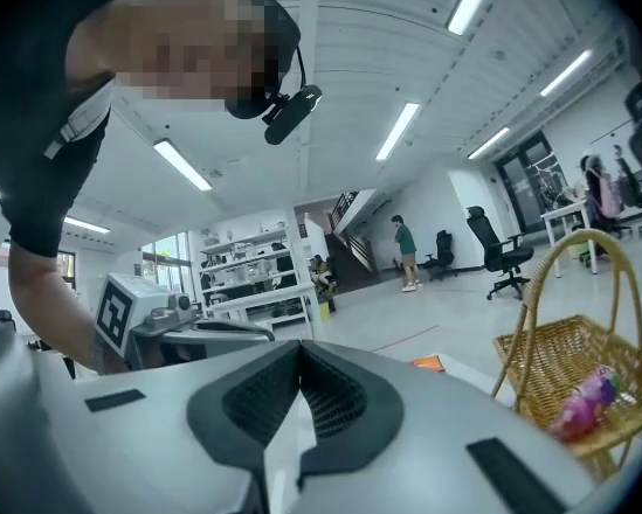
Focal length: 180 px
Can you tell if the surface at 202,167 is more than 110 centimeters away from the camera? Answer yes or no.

Yes.

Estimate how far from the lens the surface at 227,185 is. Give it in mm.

2918

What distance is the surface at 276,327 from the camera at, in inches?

124.9

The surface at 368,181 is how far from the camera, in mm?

4292

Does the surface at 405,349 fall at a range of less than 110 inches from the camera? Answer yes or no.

Yes.

